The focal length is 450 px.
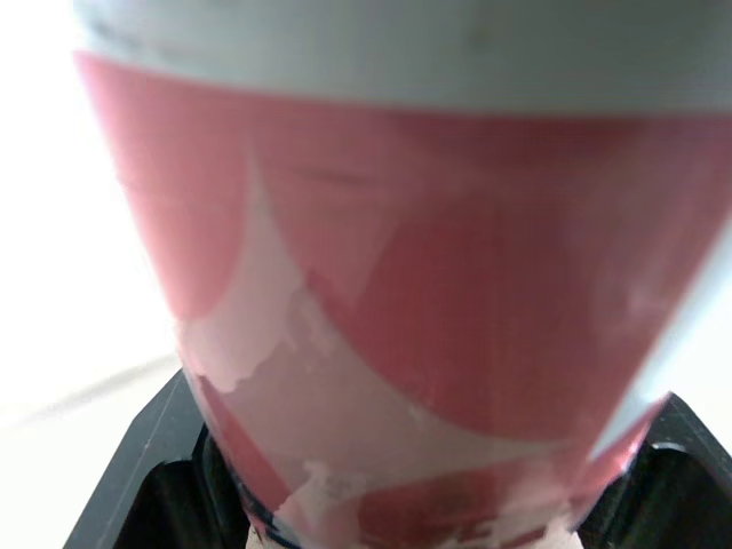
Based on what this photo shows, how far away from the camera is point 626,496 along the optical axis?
66 mm

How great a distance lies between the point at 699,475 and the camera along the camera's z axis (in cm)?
6.0

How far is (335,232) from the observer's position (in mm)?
52

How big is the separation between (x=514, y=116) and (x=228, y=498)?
6.6 centimetres

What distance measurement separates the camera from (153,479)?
0.06 meters

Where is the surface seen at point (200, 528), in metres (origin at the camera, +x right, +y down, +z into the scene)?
(-0.024, 0.037, 0.065)

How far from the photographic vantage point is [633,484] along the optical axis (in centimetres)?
6.5

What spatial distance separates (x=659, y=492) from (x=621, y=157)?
0.154ft

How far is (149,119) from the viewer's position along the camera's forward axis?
2.62 inches

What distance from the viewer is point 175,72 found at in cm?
6.3

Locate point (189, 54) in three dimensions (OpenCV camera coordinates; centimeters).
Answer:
(-2.5, -3.0, 6.2)

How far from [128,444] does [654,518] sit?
75 millimetres

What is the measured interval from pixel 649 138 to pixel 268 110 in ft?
0.17

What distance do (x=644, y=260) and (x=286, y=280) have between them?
0.05 metres

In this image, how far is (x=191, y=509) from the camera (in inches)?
2.50

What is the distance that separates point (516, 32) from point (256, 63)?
33 millimetres

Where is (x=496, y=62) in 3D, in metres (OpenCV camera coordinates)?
(0.016, -0.026, 0.055)

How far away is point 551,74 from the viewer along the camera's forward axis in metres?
0.06
